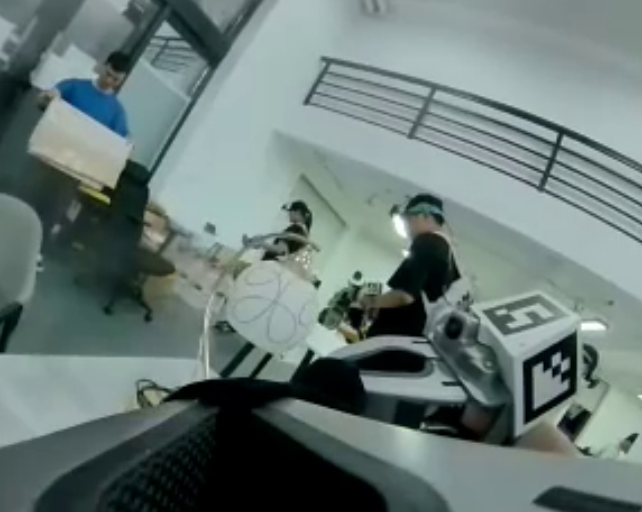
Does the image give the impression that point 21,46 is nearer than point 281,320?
No

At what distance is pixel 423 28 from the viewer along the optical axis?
4101 mm

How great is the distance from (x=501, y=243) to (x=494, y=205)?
23.45 inches

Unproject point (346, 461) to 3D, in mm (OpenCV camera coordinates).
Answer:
(8, 46, 72)

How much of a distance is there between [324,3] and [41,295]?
15.101ft

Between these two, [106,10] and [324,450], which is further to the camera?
[106,10]

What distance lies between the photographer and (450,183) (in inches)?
142.00

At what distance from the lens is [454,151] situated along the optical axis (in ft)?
12.016

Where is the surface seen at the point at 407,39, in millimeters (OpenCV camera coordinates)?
(1276, -2814, 4131)

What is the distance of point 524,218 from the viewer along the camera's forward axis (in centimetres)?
332.5

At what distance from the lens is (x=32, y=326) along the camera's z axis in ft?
4.777

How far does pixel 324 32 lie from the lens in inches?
162.97

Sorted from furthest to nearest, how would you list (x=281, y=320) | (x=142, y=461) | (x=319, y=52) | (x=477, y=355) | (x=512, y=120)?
1. (x=319, y=52)
2. (x=512, y=120)
3. (x=281, y=320)
4. (x=477, y=355)
5. (x=142, y=461)

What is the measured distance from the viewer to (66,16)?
5.959ft

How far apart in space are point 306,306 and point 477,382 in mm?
263

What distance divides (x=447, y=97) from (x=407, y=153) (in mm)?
878

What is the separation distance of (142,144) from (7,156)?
4.531 ft

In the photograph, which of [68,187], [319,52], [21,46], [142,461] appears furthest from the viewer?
[319,52]

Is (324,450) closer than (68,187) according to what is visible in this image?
Yes

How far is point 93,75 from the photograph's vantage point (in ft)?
7.421

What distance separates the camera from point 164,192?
10.550 ft

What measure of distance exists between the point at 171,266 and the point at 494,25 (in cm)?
475.2

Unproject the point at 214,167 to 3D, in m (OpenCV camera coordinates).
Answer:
(-1.189, -1.022, 3.661)
